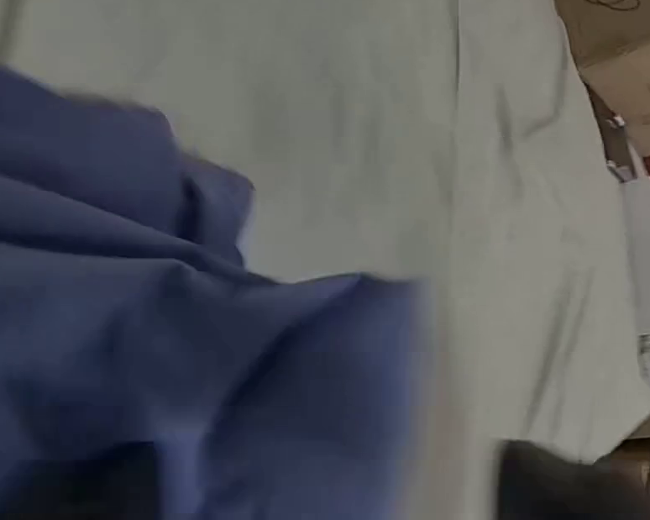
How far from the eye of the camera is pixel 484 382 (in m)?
0.334

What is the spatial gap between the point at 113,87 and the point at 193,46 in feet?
0.161

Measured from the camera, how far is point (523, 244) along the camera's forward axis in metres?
0.407

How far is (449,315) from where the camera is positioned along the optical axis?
0.314 m

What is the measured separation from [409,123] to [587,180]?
41.4cm

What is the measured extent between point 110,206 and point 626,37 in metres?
0.827

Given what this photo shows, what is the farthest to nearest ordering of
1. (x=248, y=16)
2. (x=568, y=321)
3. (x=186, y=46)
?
1. (x=568, y=321)
2. (x=248, y=16)
3. (x=186, y=46)

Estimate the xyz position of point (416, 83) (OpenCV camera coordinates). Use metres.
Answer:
(0.067, -0.129, 0.330)

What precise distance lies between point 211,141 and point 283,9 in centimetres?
10.5

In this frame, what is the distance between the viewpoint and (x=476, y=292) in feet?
1.120

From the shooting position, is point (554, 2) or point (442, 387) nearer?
point (442, 387)

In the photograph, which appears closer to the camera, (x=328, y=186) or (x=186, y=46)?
(x=186, y=46)

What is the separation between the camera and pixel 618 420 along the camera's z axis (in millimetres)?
582

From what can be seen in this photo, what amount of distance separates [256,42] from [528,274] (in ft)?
1.018

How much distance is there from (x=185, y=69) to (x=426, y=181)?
17.7cm

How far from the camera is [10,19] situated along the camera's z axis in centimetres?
15.1

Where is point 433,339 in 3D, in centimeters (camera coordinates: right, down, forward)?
(6.9, 5.1, 29.8)

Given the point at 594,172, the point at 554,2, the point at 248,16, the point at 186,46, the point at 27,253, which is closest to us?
the point at 27,253

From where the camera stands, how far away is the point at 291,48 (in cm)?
25.1

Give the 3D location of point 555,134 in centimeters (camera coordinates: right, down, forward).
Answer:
(28.2, -15.2, 52.8)

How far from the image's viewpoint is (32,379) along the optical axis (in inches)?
4.93

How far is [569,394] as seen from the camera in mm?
450

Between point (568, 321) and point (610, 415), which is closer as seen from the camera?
point (568, 321)
